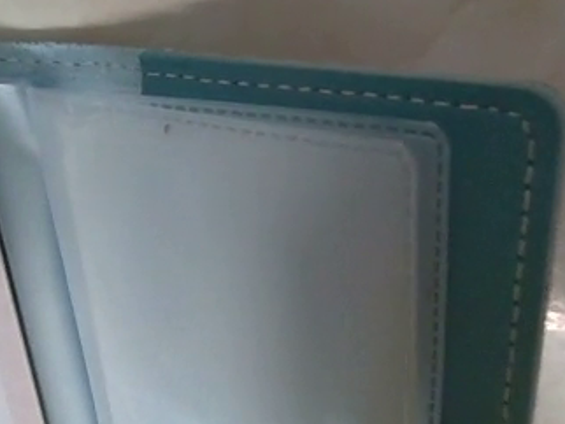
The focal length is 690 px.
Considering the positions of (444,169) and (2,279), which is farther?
(2,279)

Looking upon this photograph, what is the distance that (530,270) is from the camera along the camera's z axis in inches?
3.79

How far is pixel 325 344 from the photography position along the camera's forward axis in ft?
0.331

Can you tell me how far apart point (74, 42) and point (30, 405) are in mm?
60

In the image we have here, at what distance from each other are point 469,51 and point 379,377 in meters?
0.049

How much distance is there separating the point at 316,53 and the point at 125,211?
0.036 m

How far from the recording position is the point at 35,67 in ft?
0.354

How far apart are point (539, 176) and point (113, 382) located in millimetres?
75

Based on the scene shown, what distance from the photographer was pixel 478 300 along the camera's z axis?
0.320ft

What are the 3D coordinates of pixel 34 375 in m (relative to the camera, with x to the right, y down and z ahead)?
(-0.041, 0.027, 0.119)

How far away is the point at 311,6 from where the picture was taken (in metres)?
0.098

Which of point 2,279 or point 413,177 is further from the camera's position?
point 2,279

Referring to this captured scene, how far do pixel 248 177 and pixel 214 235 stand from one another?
1.0 cm

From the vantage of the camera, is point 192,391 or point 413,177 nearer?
point 413,177

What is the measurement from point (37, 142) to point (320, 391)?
0.055m

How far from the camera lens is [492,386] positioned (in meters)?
0.103

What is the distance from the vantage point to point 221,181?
0.096 m

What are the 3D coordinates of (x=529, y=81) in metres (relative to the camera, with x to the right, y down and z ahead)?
(0.035, -0.019, 0.095)

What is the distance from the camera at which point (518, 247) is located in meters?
0.095

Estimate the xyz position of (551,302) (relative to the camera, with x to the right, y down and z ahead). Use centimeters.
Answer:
(4.4, 1.5, 10.7)

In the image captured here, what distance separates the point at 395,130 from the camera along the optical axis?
0.090 meters
